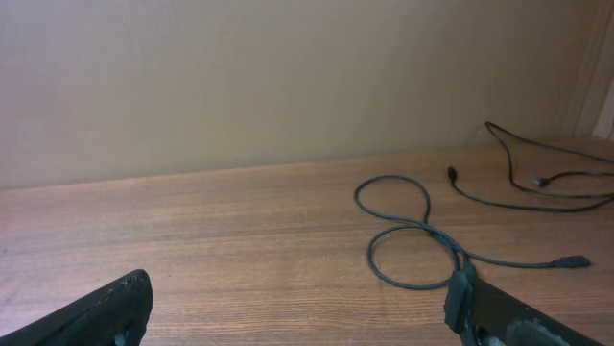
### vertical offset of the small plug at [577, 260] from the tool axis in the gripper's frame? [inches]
5.8in down.

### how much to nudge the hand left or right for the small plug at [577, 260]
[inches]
11.2in to the right.

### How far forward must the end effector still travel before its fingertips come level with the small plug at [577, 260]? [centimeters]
18.6cm.

